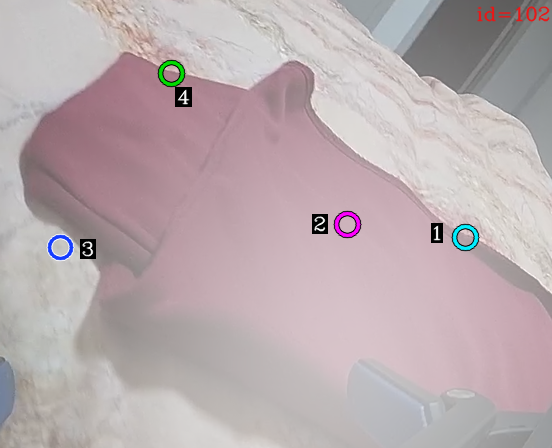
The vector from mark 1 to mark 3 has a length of 326 millimetres.
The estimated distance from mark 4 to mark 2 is 134 millimetres.
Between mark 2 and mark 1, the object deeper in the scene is mark 1.
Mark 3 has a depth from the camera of 169 millimetres.
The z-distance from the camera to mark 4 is 295 millimetres.
